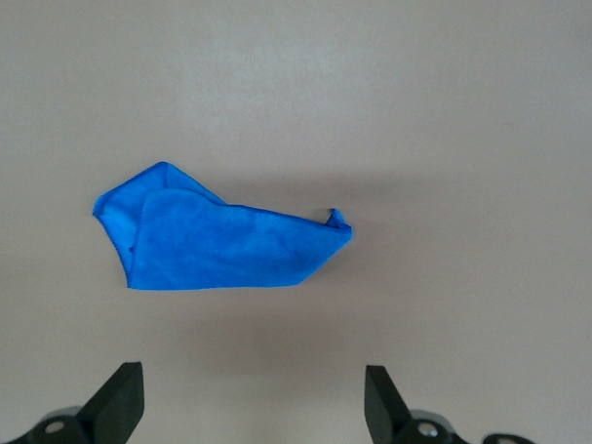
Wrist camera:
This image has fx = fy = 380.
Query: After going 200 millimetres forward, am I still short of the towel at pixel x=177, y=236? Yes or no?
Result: Yes.
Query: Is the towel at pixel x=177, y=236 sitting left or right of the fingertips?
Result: Left for the towel at pixel x=177, y=236.
